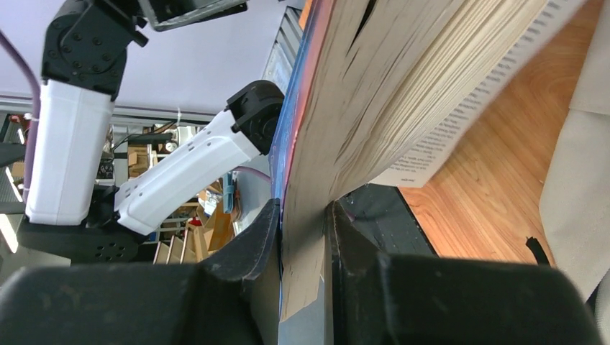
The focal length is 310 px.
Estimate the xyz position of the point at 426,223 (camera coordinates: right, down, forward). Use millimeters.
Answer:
(129, 54, 318)

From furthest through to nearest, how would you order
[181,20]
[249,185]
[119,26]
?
[249,185] > [119,26] > [181,20]

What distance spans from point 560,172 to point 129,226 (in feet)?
1.440

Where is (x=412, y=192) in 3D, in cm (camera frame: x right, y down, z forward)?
(12.1, 2.4, 33.6)

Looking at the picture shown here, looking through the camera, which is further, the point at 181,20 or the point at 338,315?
the point at 181,20

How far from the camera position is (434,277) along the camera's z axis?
3.3cm

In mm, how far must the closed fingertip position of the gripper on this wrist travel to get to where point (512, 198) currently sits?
200

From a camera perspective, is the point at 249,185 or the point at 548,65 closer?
the point at 548,65

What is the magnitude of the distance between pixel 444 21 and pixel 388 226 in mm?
297

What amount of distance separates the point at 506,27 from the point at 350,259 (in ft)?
0.265

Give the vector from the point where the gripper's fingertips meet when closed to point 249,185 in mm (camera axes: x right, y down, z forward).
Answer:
(-125, 20, 633)

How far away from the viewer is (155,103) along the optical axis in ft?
2.241

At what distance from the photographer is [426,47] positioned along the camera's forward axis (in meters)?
0.101

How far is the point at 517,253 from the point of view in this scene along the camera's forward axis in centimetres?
24.0

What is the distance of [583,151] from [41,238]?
1.632 ft

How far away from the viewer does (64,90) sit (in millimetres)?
270

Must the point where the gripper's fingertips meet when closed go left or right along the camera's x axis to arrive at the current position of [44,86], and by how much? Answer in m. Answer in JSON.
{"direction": "left", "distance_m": 0.218}

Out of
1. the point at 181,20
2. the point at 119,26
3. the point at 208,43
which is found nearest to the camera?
the point at 181,20

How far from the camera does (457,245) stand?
0.288 m

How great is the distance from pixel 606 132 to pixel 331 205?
0.184m

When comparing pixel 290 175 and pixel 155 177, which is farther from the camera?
pixel 155 177

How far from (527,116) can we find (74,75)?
1.229ft

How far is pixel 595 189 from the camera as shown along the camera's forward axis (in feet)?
0.615

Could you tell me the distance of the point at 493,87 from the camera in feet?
0.819

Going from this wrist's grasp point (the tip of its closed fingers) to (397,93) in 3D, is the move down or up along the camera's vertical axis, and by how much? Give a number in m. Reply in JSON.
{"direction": "up", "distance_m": 0.046}

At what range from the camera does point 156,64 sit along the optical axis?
617 millimetres

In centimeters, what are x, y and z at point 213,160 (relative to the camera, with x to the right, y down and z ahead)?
(-11.0, -1.3, 38.3)
